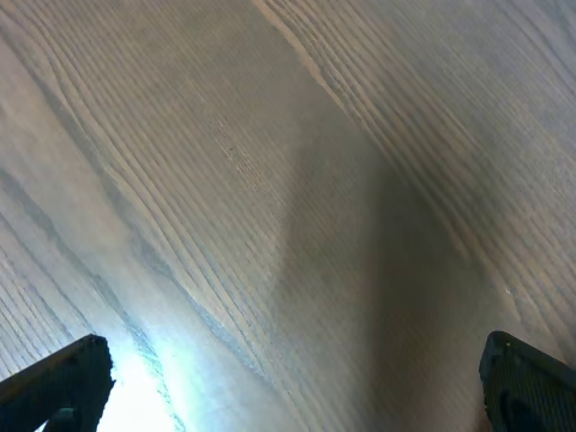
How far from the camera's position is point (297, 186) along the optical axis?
31.5 cm

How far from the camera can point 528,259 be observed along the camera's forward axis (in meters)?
0.33

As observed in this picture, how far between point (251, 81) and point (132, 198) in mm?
138

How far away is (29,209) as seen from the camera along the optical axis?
0.29 m

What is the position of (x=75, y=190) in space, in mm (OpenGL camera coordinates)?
(-162, 20, -294)

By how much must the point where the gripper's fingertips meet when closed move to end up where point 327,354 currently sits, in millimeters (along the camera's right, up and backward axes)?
(30, -69, -194)

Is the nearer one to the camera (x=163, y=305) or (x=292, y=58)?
(x=163, y=305)

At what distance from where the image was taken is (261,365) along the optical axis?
0.28 m

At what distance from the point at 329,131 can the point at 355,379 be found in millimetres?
198

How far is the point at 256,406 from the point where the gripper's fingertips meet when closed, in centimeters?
20.7

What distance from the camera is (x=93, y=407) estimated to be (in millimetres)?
89

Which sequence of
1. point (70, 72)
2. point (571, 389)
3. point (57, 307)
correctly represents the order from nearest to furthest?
1. point (571, 389)
2. point (57, 307)
3. point (70, 72)

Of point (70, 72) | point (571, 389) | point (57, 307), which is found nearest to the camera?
point (571, 389)

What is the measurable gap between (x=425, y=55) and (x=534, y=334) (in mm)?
257

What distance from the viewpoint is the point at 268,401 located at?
0.28 metres

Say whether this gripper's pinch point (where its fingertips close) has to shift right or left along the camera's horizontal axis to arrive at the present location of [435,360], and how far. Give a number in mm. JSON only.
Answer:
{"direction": "right", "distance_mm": 114}

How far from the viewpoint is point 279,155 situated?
1.048ft

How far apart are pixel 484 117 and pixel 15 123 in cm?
39.3

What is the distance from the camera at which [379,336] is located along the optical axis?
11.67 inches

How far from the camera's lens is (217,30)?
0.34m

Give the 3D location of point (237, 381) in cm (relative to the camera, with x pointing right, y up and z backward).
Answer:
(-3.6, -11.8, -27.7)

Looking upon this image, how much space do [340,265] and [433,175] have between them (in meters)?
0.11

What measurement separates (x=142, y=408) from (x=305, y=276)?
147mm

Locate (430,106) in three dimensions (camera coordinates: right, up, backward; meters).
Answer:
(0.127, 0.098, -0.346)

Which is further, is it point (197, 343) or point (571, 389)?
point (197, 343)

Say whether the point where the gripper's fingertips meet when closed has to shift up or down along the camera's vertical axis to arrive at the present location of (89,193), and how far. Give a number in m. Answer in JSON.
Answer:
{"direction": "up", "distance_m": 0.051}

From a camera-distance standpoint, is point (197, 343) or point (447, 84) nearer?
point (197, 343)
